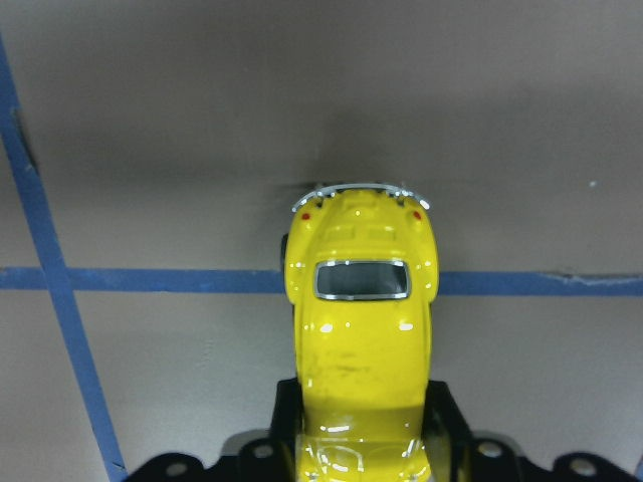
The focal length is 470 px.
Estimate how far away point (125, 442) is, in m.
0.216
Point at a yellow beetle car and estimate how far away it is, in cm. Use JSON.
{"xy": [360, 256], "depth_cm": 12.9}
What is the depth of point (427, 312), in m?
0.133
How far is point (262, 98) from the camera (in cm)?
14.8
